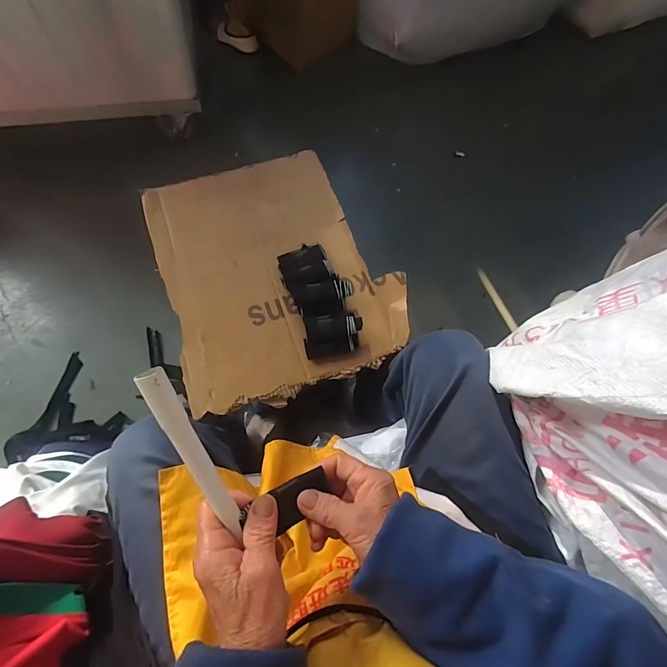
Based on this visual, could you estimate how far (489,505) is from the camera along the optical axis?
0.422m

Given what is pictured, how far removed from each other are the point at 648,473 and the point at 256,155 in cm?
162.6

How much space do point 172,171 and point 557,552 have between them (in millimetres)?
1324

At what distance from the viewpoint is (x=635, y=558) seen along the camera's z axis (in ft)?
1.109

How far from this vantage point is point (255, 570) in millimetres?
272

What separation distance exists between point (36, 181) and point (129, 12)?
48.4cm

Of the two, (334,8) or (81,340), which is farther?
(334,8)

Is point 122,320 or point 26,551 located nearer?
point 26,551

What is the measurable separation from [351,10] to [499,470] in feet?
4.994

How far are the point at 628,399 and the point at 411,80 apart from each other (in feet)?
4.750

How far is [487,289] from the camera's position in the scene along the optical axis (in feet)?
3.564

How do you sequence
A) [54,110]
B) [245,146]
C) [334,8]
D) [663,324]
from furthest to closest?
1. [245,146]
2. [334,8]
3. [54,110]
4. [663,324]

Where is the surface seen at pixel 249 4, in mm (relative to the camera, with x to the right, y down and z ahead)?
(-277, -1082, 1310)

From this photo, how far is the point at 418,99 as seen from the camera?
1.434m

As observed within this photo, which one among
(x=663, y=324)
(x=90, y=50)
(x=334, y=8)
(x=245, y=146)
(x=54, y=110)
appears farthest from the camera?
(x=245, y=146)

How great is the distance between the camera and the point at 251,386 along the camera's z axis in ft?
1.934

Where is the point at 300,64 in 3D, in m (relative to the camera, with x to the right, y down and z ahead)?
(-0.121, -0.974, 1.441)

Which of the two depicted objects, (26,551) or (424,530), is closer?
(424,530)

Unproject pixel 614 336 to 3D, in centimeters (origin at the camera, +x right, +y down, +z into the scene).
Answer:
(26.1, 0.3, 36.9)

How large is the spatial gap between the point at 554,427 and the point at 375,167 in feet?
4.572

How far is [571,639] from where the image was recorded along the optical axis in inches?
9.92

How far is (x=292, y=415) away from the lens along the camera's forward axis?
731 mm

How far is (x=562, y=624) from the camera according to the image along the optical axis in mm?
258
